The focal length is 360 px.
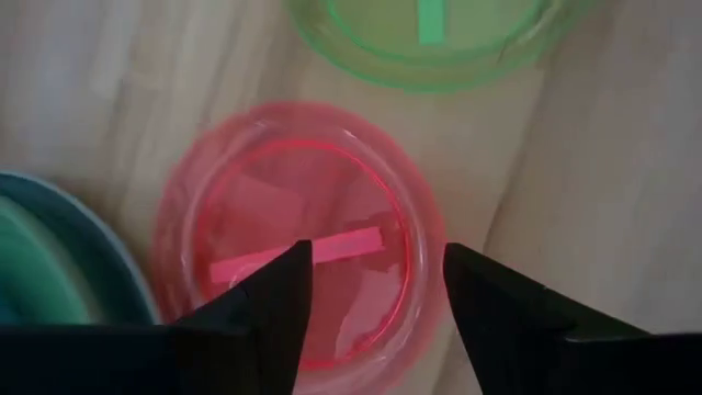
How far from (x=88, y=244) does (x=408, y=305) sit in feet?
0.567

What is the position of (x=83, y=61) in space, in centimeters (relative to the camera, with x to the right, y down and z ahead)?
(-16.7, -8.6, 21.7)

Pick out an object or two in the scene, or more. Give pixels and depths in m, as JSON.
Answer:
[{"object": "small pink plate", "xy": [281, 209], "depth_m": 0.189}]

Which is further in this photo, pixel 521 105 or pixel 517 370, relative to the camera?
pixel 521 105

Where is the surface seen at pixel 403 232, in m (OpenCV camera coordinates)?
(0.024, 0.015, 0.175)

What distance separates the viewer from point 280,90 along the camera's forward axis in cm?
18.9

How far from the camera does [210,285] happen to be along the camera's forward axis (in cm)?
19.9

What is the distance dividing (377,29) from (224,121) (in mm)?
96

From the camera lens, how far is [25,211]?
180mm

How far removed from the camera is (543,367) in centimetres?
6.2

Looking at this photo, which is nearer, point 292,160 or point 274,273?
point 274,273

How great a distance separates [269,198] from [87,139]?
12.7cm

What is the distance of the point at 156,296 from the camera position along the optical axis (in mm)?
206

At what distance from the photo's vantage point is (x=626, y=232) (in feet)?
0.504

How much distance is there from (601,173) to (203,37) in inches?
8.45

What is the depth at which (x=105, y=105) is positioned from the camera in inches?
8.41

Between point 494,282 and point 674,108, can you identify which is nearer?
point 494,282

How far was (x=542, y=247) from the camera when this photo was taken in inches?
6.35
